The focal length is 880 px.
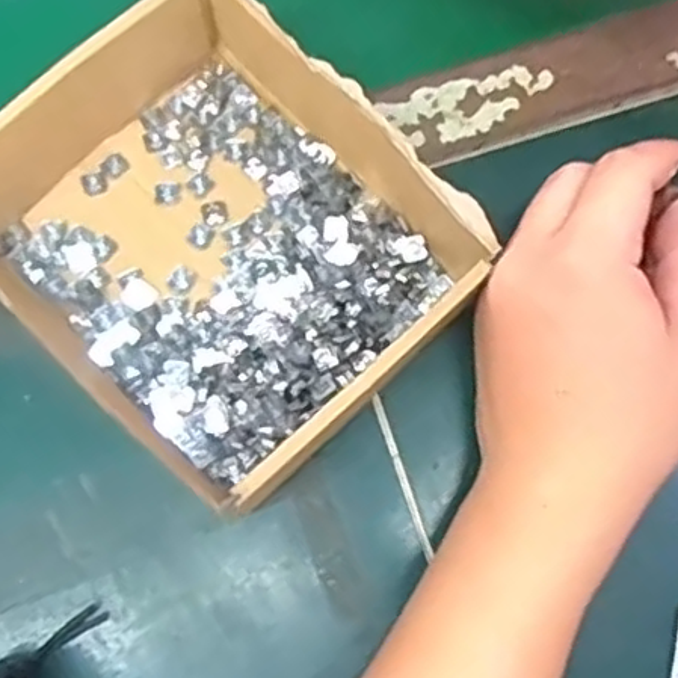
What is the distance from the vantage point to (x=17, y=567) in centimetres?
34.8

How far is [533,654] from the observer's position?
28.0 cm

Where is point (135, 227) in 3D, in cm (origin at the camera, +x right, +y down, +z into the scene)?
(-8.7, -4.7, 37.7)

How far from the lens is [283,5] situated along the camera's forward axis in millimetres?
433

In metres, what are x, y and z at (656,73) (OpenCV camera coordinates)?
(0.143, -0.120, 0.399)

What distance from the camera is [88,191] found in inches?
14.90

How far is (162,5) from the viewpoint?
35.1cm

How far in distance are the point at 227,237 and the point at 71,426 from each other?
0.101 metres

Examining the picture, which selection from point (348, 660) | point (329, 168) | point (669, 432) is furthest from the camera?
point (329, 168)

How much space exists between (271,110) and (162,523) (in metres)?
0.180

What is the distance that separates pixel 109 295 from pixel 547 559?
0.204m

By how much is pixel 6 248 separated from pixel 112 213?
0.045 meters

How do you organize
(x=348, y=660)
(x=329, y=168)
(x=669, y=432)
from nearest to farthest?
(x=669, y=432)
(x=348, y=660)
(x=329, y=168)

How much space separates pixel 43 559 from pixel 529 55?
0.300 metres

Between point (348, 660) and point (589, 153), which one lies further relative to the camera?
point (589, 153)

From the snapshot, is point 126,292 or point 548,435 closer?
point 548,435

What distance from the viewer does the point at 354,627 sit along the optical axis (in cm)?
34.3

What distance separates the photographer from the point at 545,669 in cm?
28.2

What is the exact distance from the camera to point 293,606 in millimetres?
343

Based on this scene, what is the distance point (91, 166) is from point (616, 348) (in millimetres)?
232

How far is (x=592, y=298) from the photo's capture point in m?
0.292

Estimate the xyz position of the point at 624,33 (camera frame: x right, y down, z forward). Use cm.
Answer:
(13.0, -13.9, 40.2)

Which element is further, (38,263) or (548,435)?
(38,263)
